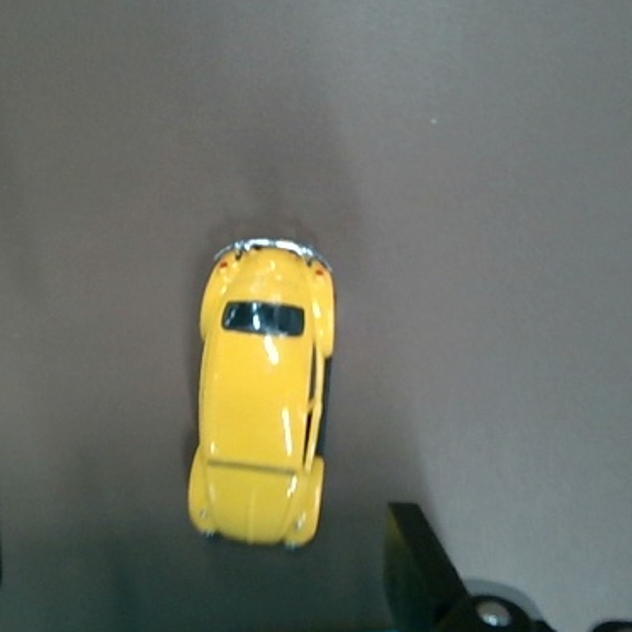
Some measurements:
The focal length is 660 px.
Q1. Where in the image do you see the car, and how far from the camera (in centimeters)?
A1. <265, 396>, 20.7 centimeters

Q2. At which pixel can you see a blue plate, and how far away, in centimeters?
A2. No blue plate visible.

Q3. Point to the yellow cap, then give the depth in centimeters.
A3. Can't see any yellow cap.

